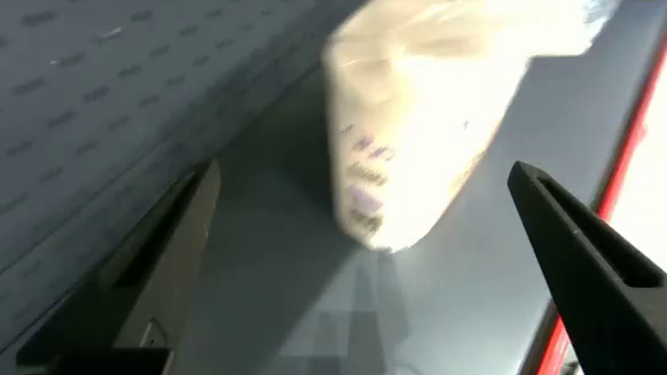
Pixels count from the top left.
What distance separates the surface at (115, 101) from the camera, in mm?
259 millimeters
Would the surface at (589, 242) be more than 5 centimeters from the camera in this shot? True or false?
true
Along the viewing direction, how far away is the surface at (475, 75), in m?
0.154 meters
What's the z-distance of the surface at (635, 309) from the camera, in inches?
2.7 inches
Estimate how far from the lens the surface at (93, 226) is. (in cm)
28.4 centimeters
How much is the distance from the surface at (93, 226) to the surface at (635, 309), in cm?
32.2 centimeters
